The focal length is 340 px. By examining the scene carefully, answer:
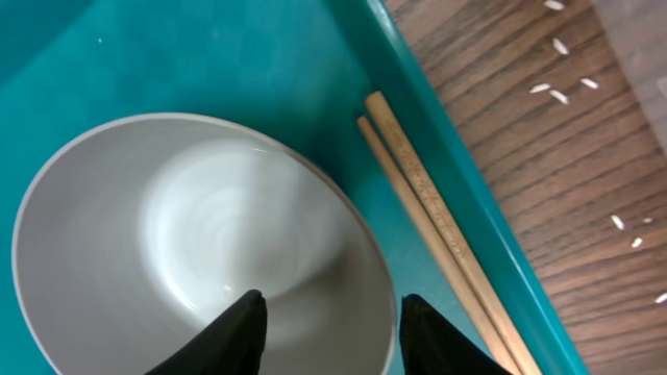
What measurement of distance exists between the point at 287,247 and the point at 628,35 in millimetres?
142

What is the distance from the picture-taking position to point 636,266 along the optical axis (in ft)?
0.437

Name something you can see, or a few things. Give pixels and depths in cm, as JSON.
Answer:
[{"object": "teal tray", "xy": [156, 52], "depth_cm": 12.9}, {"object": "bowl", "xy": [198, 240], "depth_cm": 14.1}, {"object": "chopsticks", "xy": [438, 225], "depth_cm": 13.0}]

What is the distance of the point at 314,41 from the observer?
121mm

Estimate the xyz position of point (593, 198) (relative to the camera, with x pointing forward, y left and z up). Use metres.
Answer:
(0.128, -0.099, -0.004)

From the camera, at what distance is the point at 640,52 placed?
0.111 meters

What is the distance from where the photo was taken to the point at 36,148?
0.487 feet

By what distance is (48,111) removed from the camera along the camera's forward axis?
14.2 cm

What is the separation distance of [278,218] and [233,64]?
2.43 inches

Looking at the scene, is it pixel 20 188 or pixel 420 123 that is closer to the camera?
pixel 420 123

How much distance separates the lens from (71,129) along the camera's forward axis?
0.471ft

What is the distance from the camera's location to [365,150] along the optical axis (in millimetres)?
130

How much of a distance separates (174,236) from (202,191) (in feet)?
0.078

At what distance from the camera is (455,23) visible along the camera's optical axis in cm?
11.7

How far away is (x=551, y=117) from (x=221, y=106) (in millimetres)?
124

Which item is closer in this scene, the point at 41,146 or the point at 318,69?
the point at 318,69

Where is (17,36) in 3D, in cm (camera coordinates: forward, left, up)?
(12.8, 12.1, 5.8)
